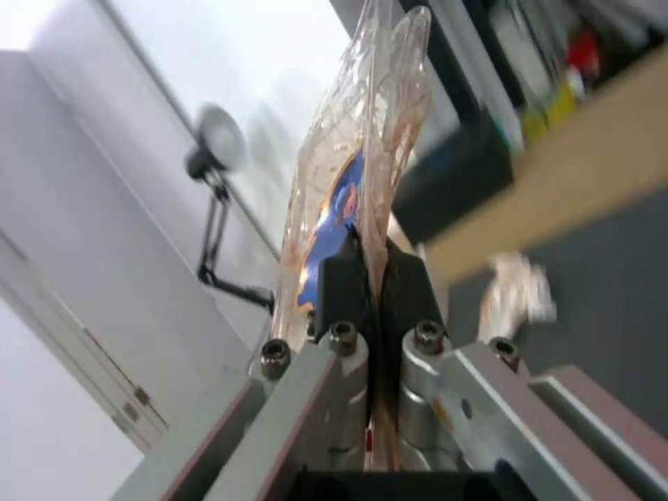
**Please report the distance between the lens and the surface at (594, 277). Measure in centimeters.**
Roughly 34.5 cm.

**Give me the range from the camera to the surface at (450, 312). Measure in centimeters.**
Roughly 47.6 cm.

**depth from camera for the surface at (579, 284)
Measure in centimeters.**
The surface at (579, 284) sits about 35.2 cm away.

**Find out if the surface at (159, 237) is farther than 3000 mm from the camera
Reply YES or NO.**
NO

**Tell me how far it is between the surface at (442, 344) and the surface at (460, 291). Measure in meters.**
approx 0.430 m

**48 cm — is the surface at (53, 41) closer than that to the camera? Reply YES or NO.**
NO

